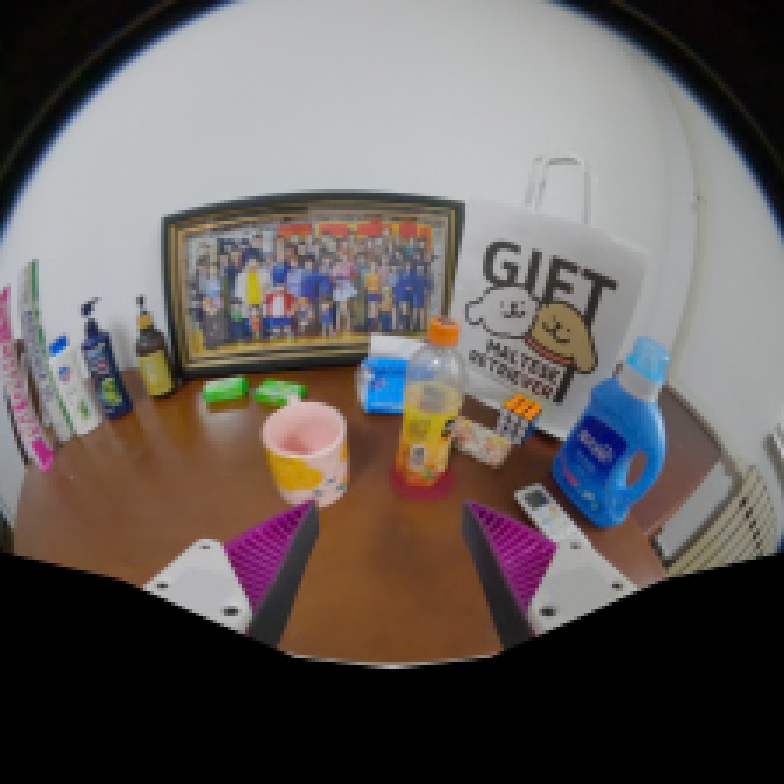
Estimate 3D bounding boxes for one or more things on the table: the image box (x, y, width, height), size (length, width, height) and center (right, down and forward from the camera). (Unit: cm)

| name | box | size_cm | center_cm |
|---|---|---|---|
| pink mug | [259, 396, 91, 112] | [9.5, 9.4, 9.3] | [-10.1, 8.0, 35.2] |

